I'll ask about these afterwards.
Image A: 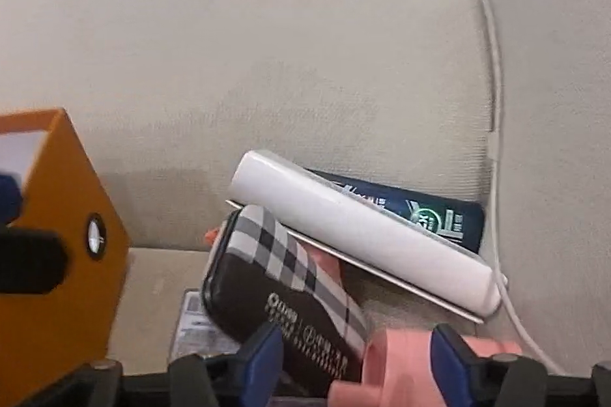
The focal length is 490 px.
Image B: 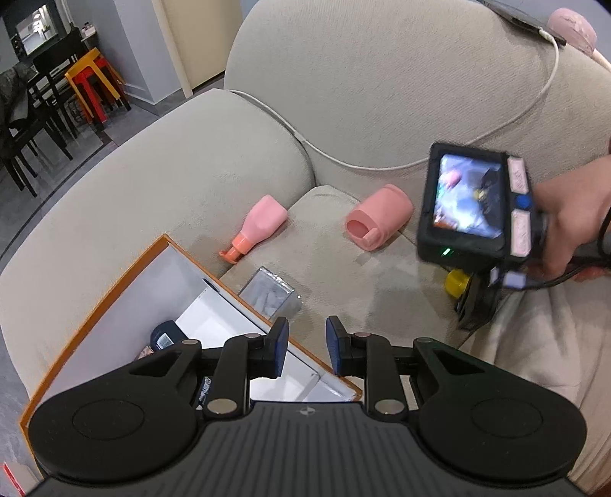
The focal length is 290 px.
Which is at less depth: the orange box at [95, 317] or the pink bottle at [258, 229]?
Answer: orange box
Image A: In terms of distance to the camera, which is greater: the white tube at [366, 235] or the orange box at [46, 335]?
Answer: white tube
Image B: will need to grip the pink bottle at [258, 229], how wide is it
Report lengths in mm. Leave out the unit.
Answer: 35
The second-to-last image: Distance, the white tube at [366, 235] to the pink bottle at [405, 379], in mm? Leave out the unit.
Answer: 83
